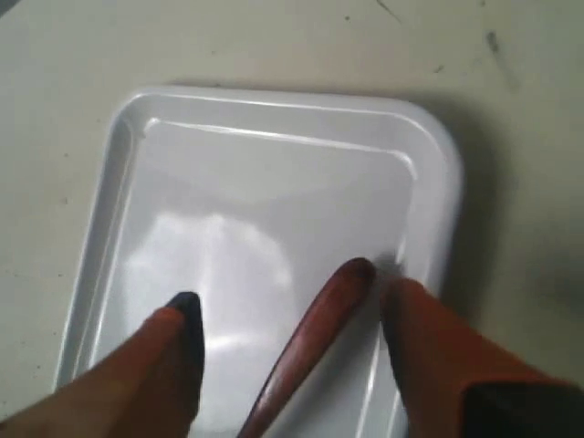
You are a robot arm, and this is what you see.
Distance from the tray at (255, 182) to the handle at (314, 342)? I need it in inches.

2.9 in

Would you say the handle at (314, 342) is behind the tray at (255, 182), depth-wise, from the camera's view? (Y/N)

N

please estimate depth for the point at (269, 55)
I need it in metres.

0.201 m

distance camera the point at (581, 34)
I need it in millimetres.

133 mm

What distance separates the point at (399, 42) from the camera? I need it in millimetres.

166 mm

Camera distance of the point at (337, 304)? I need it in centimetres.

15.5 cm

